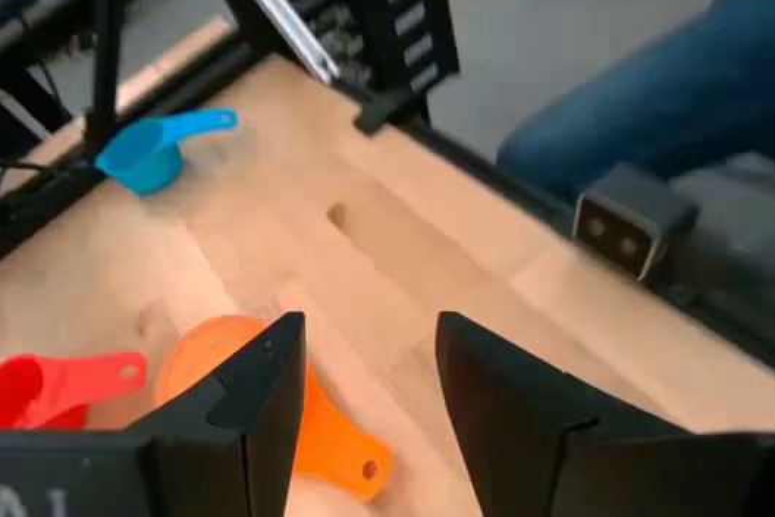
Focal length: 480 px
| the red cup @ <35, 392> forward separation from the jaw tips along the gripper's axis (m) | 0.18 |
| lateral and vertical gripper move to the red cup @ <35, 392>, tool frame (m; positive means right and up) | (-0.22, -0.15) |
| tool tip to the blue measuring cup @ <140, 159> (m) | 0.41 |
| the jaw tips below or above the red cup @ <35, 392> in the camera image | above |
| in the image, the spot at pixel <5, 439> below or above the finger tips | below |
